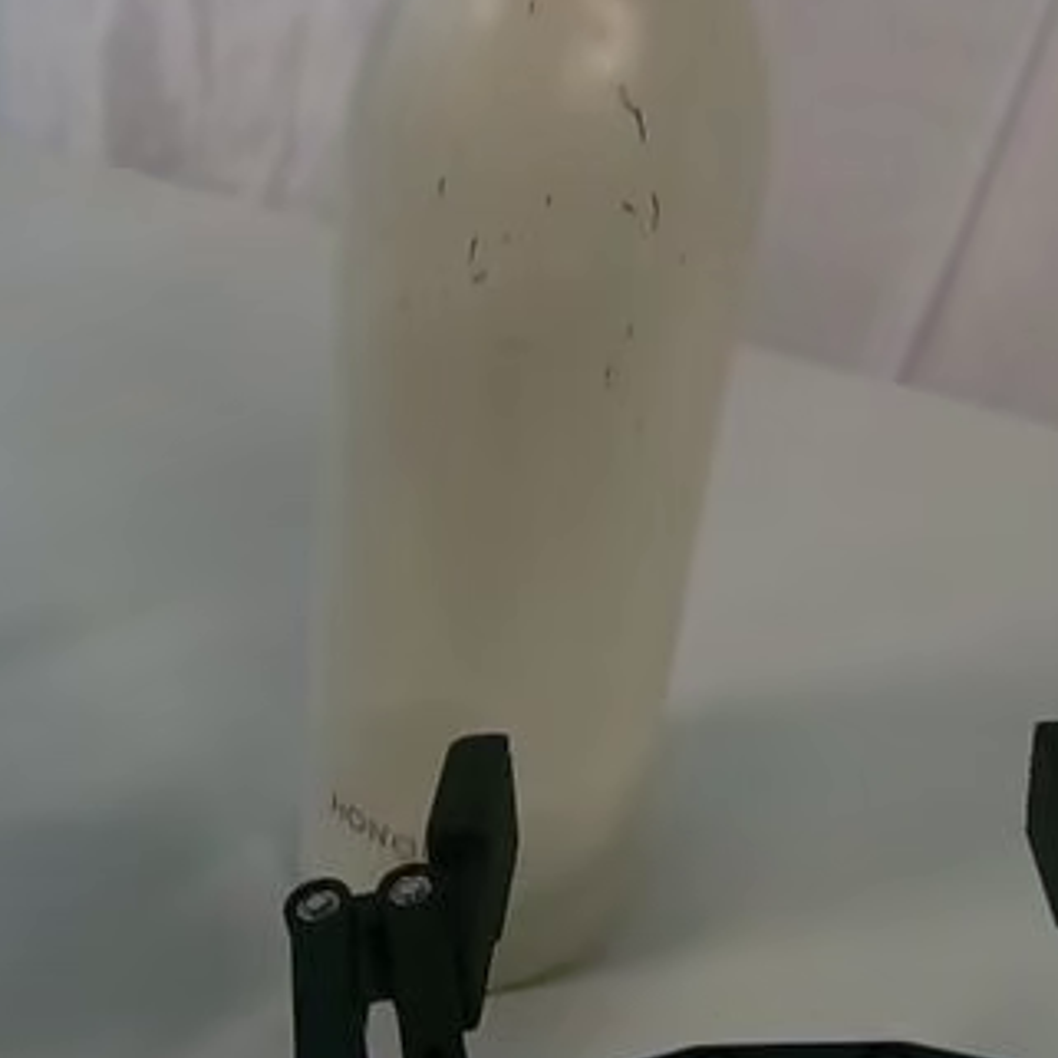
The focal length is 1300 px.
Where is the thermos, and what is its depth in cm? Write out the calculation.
Position in the image: (542, 334)
Endpoints: (337, 293), (737, 337)
Apparent size = √((737 − 337)² + (337 − 293)²) = 402 px
True size ≈ 6.2 cm
Distance from the camera = focal length × true size / apparent size = 1300 × 6.2 / 402 = 20.0 cm
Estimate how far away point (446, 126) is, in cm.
17.5
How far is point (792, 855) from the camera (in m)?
0.29
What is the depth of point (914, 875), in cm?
28.8
